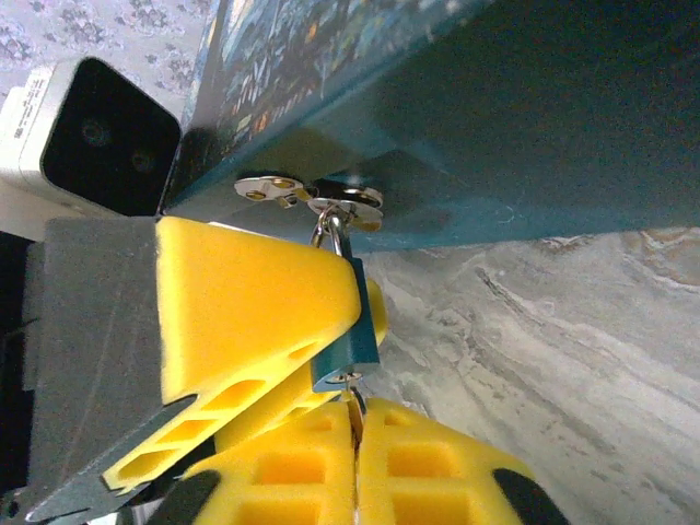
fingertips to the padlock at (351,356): 20 mm
